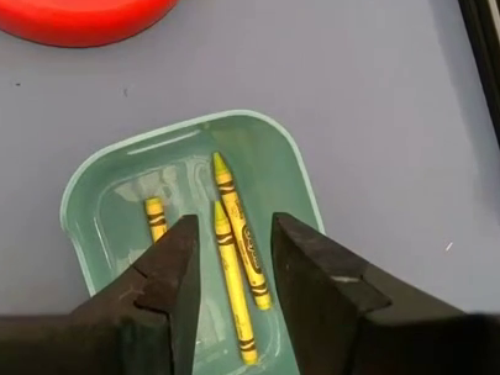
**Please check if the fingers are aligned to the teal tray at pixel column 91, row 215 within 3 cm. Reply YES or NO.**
NO

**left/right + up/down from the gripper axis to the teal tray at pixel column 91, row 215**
2.5 in left and 1.4 in down

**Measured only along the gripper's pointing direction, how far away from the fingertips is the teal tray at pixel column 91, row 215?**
3.4 in

